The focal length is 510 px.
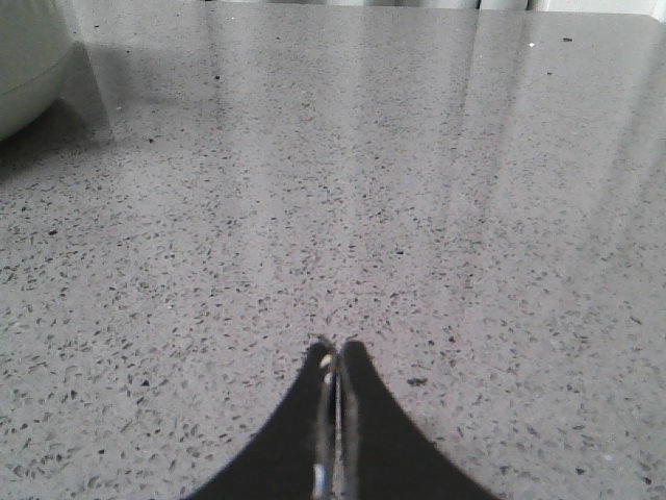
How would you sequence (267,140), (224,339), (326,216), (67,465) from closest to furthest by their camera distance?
1. (67,465)
2. (224,339)
3. (326,216)
4. (267,140)

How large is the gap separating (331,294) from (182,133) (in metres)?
0.160

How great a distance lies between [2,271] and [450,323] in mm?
172

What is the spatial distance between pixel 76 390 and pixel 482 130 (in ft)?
0.839

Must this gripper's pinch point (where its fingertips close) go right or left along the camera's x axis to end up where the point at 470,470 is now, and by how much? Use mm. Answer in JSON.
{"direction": "right", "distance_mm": 36}

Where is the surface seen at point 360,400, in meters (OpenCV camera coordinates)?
(0.004, 0.028, 0.087)

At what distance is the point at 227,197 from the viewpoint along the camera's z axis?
0.246m

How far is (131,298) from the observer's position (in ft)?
0.621

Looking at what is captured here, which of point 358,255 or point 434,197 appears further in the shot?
point 434,197

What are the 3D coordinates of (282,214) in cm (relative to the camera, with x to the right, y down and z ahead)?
(-2.5, -1.2, 23.6)

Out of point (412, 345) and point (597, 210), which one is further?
point (597, 210)

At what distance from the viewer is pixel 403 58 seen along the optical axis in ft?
1.374

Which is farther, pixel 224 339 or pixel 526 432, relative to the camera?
pixel 224 339

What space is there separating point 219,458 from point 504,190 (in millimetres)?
186

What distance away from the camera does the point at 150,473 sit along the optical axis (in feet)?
0.450

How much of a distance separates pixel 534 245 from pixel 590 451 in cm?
9.6

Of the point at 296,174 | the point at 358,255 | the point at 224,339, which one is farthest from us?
the point at 296,174

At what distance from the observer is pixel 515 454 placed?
0.144 m

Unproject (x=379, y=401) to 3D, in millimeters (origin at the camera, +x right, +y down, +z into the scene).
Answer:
(7, 28, 87)

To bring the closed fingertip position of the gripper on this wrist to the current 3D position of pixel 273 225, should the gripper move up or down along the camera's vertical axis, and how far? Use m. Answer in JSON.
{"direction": "up", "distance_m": 0.038}

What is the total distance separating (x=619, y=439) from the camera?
0.488 ft

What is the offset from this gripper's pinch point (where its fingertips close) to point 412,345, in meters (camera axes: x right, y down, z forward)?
(0.025, 0.005, 0.058)

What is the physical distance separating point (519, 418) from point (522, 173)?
15.4 centimetres

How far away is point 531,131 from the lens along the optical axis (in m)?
0.313

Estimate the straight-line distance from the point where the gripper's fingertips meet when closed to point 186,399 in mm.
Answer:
62

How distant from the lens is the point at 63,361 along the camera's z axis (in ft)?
0.544

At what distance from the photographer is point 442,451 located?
14.4cm
